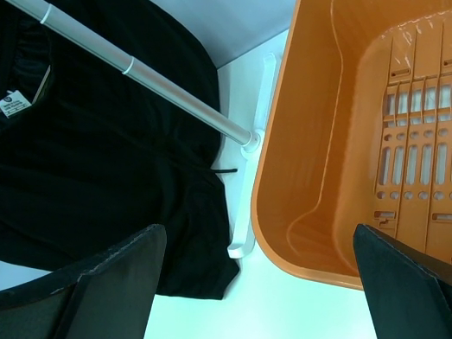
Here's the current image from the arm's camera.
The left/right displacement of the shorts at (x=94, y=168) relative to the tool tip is 23.5 centimeters left.
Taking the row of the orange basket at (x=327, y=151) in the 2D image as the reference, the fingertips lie below it.
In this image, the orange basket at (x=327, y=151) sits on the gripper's right.
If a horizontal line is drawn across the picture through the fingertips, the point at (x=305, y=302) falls below it.
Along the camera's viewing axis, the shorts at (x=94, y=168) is 47.8 centimeters out.
